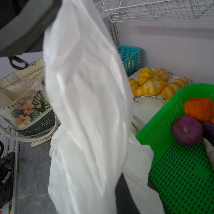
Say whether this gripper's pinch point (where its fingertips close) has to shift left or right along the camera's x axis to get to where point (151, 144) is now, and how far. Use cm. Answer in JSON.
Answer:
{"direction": "right", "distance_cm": 11.5}

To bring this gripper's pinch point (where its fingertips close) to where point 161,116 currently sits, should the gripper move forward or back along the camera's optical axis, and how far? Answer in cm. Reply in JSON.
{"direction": "forward", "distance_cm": 22.0}

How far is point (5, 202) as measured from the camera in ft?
1.300

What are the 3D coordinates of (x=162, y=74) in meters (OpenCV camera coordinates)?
(0.244, -0.135, 0.514)

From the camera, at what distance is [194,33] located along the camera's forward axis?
0.389 meters

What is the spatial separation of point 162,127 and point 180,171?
0.107m

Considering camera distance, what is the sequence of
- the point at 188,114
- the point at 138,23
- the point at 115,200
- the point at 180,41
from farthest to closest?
the point at 138,23 → the point at 180,41 → the point at 188,114 → the point at 115,200

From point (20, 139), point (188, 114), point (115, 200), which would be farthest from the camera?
point (20, 139)

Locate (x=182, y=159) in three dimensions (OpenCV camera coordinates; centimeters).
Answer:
(19.9, 12.9, 31.3)

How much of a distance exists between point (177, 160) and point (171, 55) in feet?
1.304

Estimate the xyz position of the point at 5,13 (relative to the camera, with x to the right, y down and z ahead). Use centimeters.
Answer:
(-6.8, -5.9, 8.0)

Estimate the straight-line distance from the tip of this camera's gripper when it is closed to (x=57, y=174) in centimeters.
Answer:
3.8

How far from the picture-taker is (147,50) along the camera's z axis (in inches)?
23.50

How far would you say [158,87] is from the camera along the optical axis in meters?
0.477

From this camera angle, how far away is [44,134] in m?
0.466

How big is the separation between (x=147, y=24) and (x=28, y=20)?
596 mm

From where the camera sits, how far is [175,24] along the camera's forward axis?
424mm

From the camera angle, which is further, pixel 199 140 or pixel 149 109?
pixel 149 109

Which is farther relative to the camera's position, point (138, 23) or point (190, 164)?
point (138, 23)

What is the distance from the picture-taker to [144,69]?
0.585 meters

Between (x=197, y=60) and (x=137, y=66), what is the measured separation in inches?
13.38

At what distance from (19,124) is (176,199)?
450 millimetres

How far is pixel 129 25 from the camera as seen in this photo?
2.022 ft

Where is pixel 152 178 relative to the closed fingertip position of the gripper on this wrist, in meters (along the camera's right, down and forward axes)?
(0.114, 0.123, 0.213)

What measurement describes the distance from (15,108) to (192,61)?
61.3 centimetres

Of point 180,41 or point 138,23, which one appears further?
point 138,23

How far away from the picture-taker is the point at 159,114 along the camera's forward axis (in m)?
0.317
